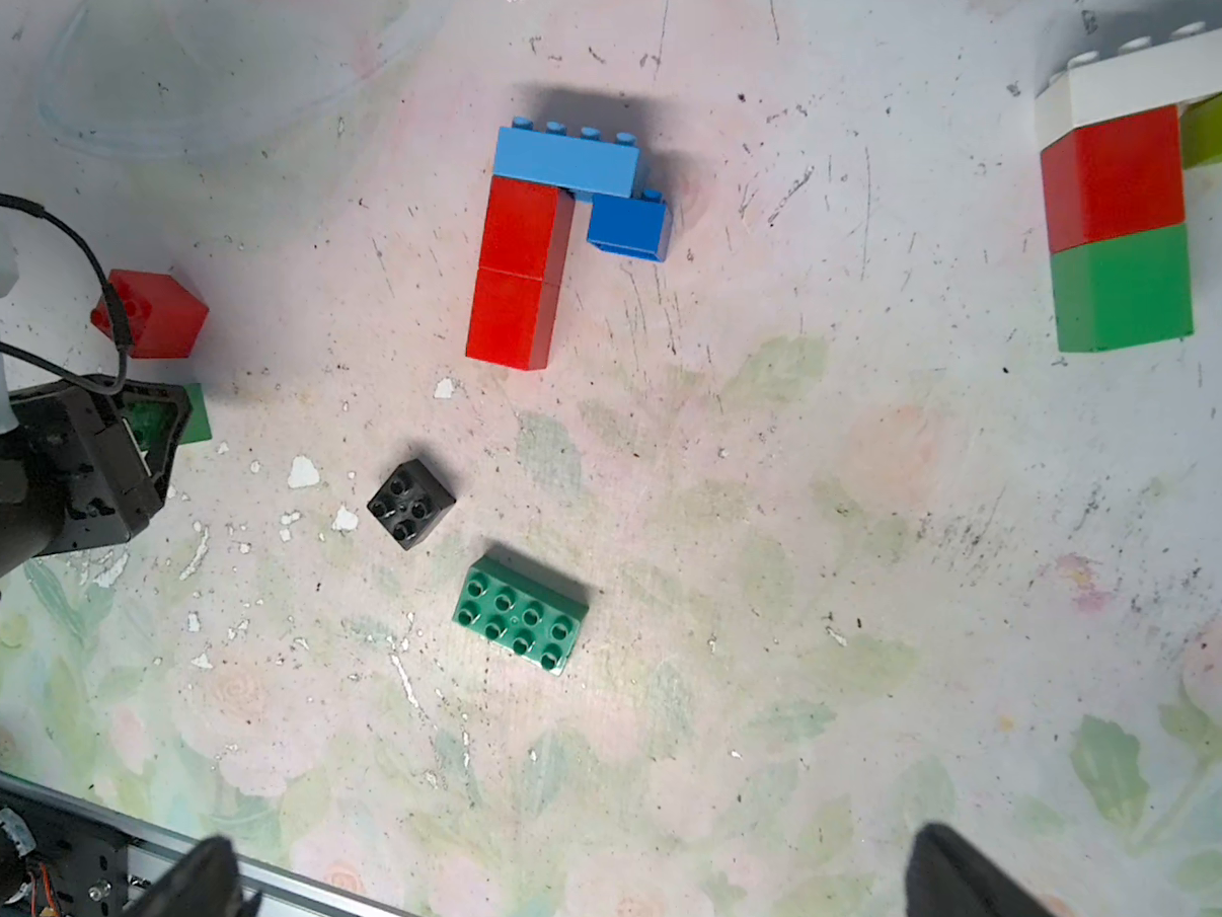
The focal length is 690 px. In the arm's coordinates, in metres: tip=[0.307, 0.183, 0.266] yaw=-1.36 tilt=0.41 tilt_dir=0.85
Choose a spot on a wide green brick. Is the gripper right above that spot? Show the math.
Wide green brick: pixel (1126, 277)
Going straight down, the gripper lands at: (693, 506)
Gap right in the picture: about 0.158 m
Gap up in the picture: about 0.096 m
Picture right, in the arm's axes = (cos(yaw), sin(yaw)) = (cos(-1.36), sin(-1.36)) = (0.209, -0.978)
Picture up, in the arm's axes = (-sin(yaw), cos(yaw)) = (0.978, 0.209)
Move = gap right * picture right + gap up * picture up = 0.158 * (0.209, -0.978) + 0.096 * (0.978, 0.209) = (0.127, -0.134) m
Goal = tip + move = (0.307, 0.183) + (0.127, -0.134) = (0.434, 0.049) m
Distance to move = sqrt(0.127^2 + (-0.134)^2) = 0.185 m
Lined up (within 0.02 m)? 0.185 >= 0.02, so no
